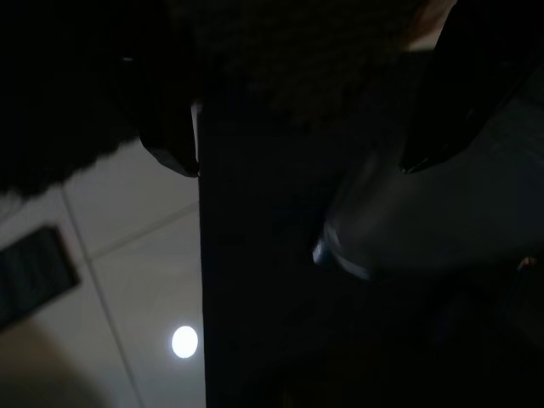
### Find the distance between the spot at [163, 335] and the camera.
57.3 centimeters.

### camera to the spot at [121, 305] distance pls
58.1 centimeters.

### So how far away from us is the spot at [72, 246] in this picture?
59.5 centimeters.

